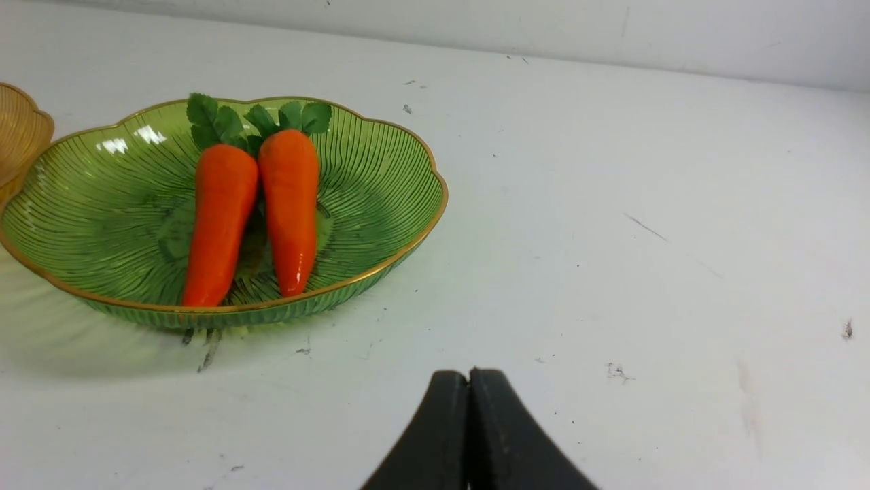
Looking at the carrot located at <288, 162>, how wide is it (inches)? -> 1.2 in.
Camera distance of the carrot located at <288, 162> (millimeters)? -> 385 mm.
